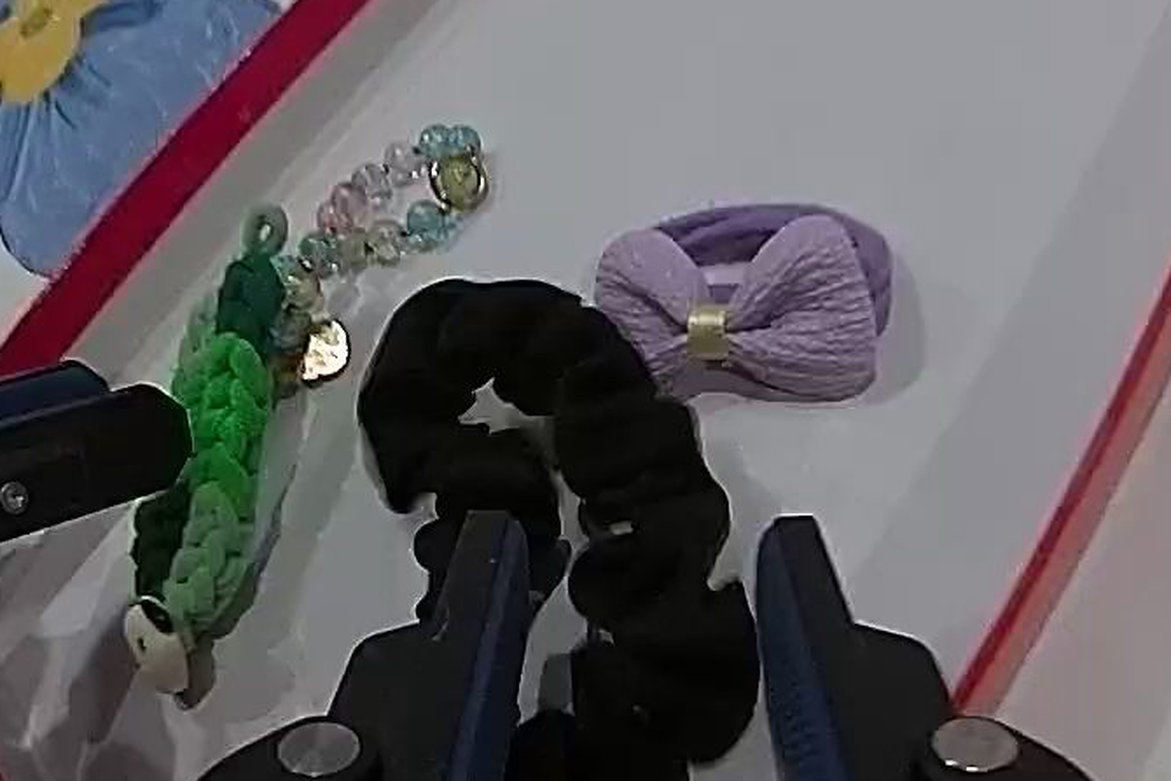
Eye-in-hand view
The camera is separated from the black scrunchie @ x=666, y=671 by 0.13 m.
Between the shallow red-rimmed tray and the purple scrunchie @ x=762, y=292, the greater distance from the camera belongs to the shallow red-rimmed tray.
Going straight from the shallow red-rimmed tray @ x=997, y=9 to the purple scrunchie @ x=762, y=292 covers 0.08 m.
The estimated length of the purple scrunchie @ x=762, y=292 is 0.05 m.
